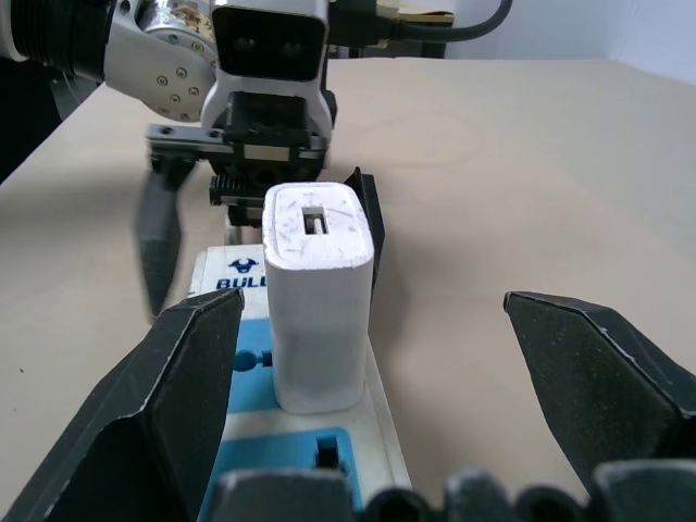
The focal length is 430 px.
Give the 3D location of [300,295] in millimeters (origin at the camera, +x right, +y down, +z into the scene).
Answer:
(-9, 8, 93)

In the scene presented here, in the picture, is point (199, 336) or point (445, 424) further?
point (445, 424)

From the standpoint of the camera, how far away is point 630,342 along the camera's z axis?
2.67 inches

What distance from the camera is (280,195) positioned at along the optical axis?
0.113 metres

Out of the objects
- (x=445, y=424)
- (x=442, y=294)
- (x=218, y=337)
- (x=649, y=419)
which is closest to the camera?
(x=649, y=419)

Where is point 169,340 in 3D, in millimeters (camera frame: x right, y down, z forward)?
(-27, 13, 68)

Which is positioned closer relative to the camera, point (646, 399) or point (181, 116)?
point (646, 399)

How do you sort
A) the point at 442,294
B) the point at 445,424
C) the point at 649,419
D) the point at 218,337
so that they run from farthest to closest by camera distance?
the point at 442,294 > the point at 445,424 > the point at 218,337 > the point at 649,419

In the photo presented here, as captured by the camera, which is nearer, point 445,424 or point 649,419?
point 649,419

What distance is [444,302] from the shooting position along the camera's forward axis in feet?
0.617

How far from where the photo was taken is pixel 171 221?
158 mm

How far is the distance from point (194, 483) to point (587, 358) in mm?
68

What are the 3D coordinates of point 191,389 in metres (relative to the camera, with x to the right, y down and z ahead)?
(-0.024, 0.021, 0.068)

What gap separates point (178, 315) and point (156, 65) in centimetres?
20.0

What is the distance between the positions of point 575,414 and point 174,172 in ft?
0.520

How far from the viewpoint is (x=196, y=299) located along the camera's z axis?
89 millimetres

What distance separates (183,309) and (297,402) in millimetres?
45

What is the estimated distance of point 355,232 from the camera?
10.1 cm

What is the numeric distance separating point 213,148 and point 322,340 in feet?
0.356

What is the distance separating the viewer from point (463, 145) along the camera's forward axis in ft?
1.211

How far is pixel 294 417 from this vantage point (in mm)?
110

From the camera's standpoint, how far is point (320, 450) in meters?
0.101

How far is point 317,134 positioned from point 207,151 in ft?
0.168
